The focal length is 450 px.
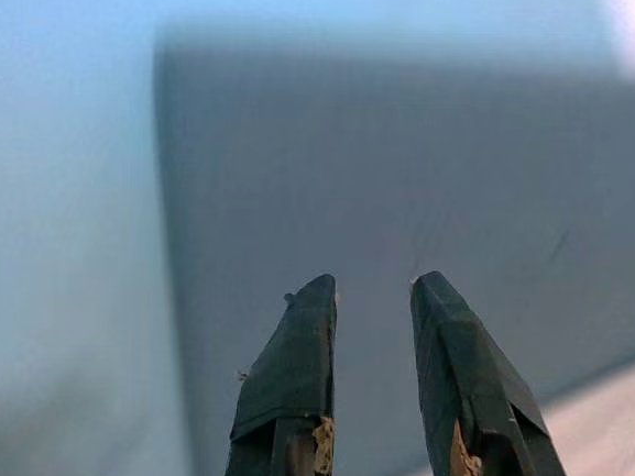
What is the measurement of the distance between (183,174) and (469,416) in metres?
0.270

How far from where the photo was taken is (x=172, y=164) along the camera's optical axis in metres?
0.301

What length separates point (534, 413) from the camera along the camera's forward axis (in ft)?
0.217

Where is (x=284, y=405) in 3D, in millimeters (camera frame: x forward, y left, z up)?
(66, 5, -24)

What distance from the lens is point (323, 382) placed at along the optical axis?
0.069 meters

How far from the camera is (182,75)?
27.5cm

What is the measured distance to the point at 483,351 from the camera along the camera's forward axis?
0.239ft

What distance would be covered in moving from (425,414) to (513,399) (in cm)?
2.1

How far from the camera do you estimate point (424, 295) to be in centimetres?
9.0

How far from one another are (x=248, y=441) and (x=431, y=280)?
5.0 centimetres

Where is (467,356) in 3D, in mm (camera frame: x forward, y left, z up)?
(72, -24, -19)

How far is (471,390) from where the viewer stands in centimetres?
6.6

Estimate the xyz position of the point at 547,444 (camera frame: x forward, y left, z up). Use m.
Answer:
(0.064, -0.033, -0.030)

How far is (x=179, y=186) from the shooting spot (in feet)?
0.996

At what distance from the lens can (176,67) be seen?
275 millimetres
